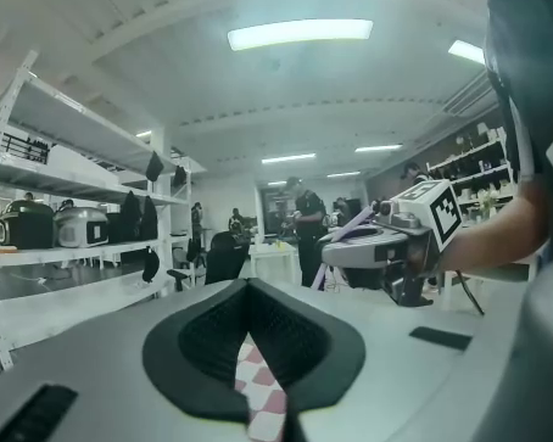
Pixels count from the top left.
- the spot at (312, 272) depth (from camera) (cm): 257
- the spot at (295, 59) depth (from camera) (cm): 163
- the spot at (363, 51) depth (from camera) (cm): 156
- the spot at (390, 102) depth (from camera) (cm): 266
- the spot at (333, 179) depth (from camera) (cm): 566
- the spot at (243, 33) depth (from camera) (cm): 93
